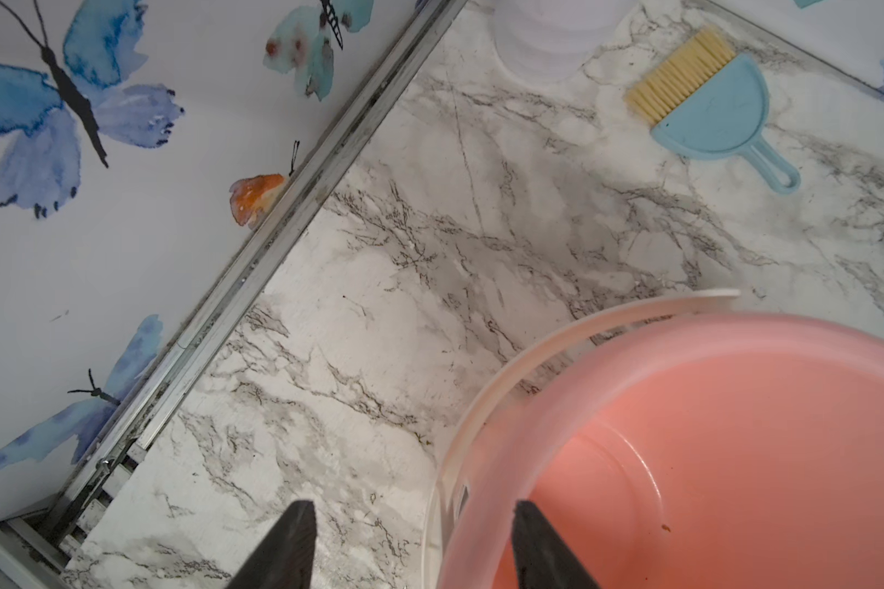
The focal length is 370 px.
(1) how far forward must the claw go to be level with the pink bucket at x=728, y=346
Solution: Roughly 4.2 cm
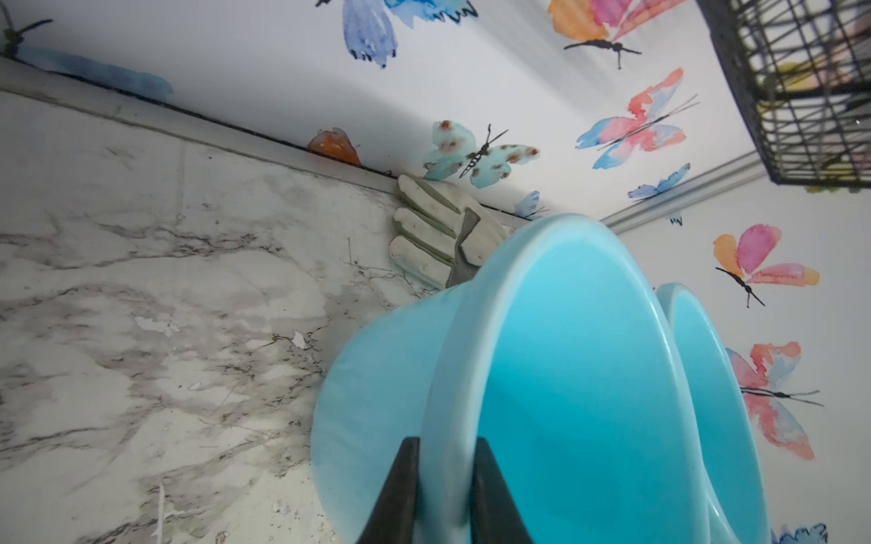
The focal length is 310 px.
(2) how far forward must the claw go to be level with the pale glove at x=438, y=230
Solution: Roughly 28.6 cm
